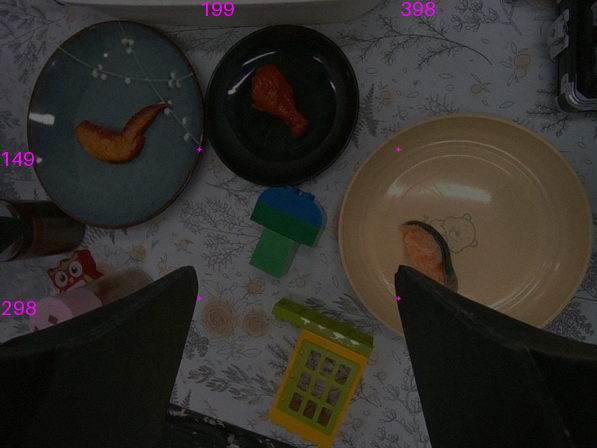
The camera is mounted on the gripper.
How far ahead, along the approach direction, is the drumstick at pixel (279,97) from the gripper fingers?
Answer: 22.5 cm or so.
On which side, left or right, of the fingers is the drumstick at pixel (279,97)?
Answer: Left for the drumstick at pixel (279,97).
